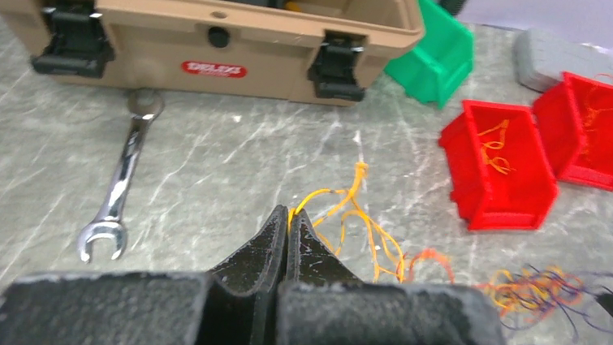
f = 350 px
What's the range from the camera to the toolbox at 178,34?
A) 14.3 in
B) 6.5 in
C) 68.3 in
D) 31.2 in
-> A
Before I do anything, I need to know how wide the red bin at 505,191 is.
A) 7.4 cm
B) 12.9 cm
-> B
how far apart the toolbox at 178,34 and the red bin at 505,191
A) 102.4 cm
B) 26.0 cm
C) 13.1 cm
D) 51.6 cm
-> D
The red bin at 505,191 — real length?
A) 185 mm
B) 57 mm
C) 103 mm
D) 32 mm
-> A
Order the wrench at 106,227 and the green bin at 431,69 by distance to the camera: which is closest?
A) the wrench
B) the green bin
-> A
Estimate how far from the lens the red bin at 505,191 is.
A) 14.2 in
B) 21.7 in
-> B
